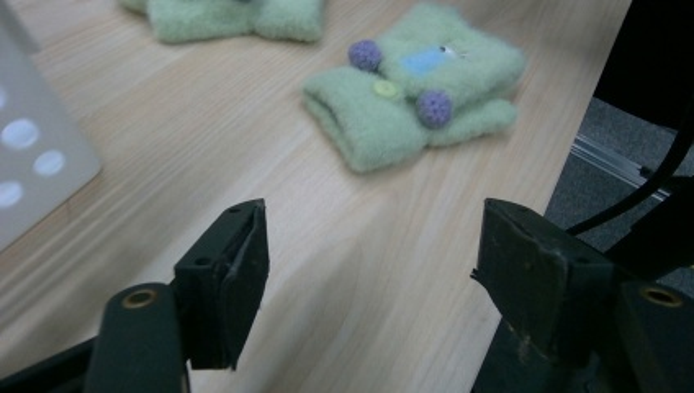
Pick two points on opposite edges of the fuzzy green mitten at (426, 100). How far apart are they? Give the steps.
True size ~ 6.7 cm
Opposite edges: (384, 33), (453, 143)
Size in the image = sqrt((453 - 384)**2 + (143 - 33)**2) = 130 px
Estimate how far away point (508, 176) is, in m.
0.174
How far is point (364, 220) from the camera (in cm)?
14.9
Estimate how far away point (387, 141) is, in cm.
14.9
